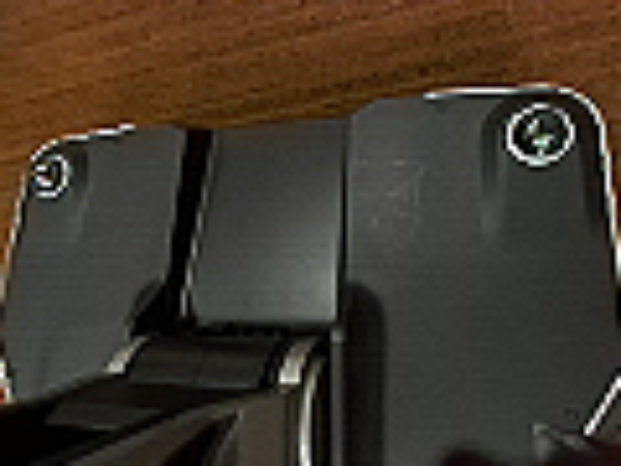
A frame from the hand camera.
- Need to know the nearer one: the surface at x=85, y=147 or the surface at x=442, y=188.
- The surface at x=442, y=188
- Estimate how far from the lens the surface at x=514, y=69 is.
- 64.9 cm
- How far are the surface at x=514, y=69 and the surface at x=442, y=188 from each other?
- 33.9 cm
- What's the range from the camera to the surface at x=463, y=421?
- 37.4 cm
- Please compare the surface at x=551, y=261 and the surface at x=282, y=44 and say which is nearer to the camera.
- The surface at x=551, y=261
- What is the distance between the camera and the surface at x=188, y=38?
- 83.7 cm
